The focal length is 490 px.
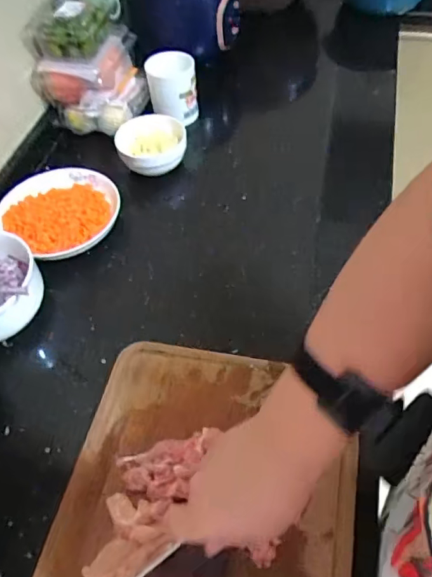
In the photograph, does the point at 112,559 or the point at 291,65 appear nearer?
the point at 112,559

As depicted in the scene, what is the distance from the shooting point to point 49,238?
715 mm

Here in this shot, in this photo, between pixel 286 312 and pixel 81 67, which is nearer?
pixel 286 312

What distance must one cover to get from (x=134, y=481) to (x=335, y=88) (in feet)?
4.175

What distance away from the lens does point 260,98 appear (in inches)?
55.79

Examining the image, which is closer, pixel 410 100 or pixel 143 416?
pixel 143 416

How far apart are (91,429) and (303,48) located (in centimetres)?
112.1

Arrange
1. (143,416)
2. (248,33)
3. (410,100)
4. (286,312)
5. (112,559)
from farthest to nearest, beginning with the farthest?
(410,100)
(248,33)
(286,312)
(143,416)
(112,559)

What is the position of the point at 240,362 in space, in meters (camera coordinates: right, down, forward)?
(0.028, 0.085, 0.568)

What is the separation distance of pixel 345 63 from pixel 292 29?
207 mm

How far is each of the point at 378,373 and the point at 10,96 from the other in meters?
0.773

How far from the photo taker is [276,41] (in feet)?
4.014

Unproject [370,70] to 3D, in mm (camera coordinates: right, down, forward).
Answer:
(423, -594, 1347)

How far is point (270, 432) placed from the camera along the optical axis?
1.178ft

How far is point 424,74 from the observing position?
1.378 metres

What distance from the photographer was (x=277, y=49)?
49.24 inches

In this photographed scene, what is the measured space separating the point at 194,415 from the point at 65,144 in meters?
0.581

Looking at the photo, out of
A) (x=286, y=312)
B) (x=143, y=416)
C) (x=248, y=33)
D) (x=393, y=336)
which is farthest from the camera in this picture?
(x=248, y=33)

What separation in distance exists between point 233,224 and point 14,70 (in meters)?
0.448

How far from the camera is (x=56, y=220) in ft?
2.380

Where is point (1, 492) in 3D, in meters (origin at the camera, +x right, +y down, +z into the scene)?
(-0.224, 0.212, 0.518)

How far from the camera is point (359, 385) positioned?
32.1 cm

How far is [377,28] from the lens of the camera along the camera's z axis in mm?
1211
